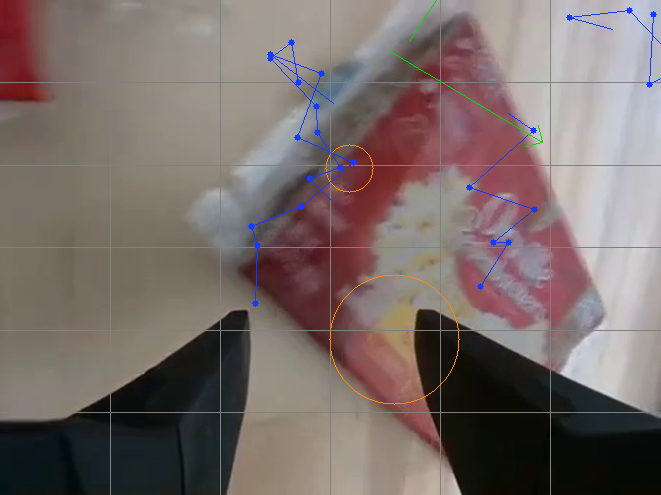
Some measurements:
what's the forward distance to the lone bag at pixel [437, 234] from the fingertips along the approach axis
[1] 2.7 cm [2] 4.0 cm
2
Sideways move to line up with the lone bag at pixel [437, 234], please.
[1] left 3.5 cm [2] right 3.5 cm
2
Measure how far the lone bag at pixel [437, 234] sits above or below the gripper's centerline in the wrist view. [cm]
Up 1.0 cm.
